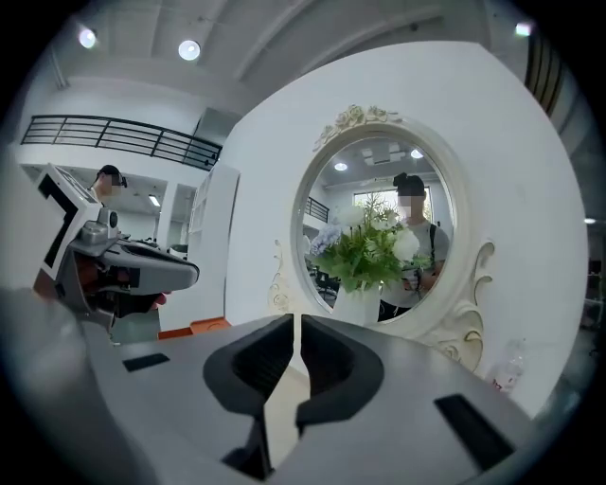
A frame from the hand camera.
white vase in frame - Yes.
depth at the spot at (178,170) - 2213 millimetres.
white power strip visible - No.
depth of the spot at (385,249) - 206 millimetres.
